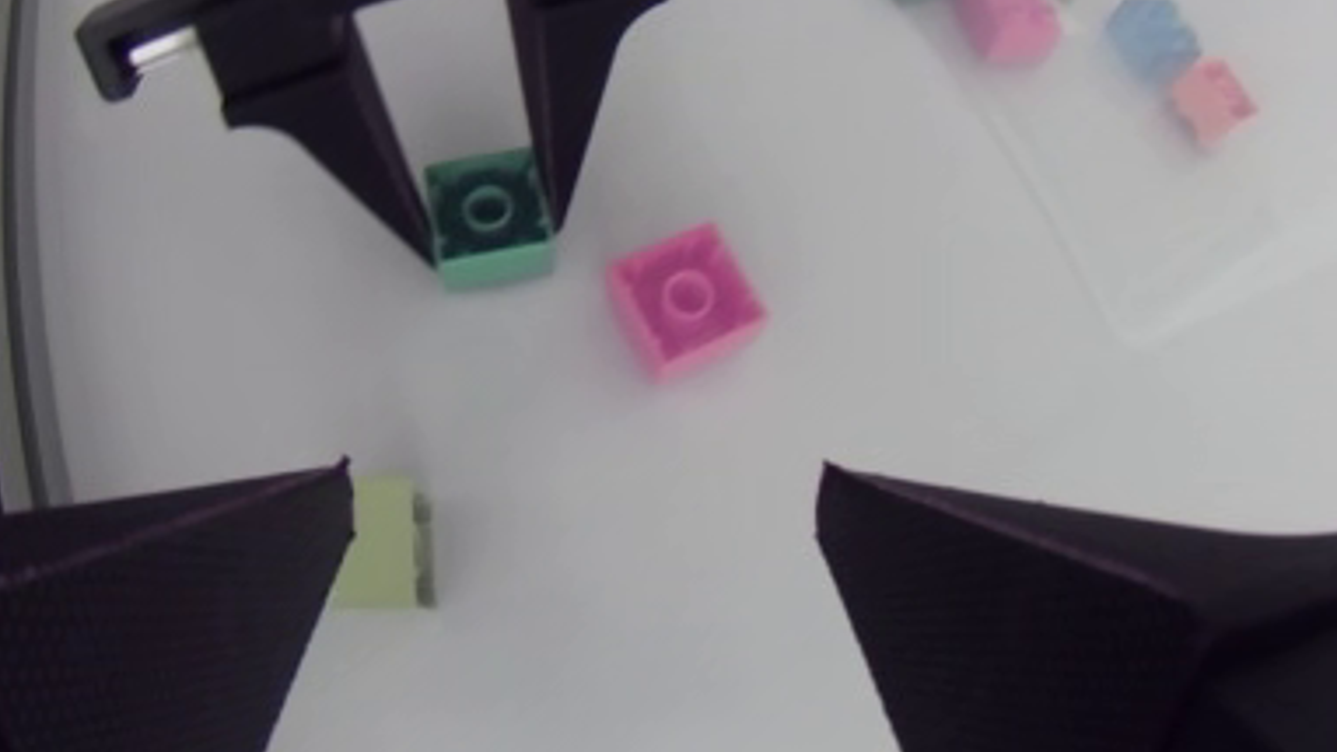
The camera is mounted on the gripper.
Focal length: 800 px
**Suppose the pink brick at (691,316) and the green brick at (481,187) trade spots. Would the pink brick at (691,316) then be the one farther left in the image?**
Yes

**If the green brick at (481,187) and the pink brick at (691,316) traded places, would the green brick at (481,187) then be on the right or left of the pink brick at (691,316) in the photo?**
Right

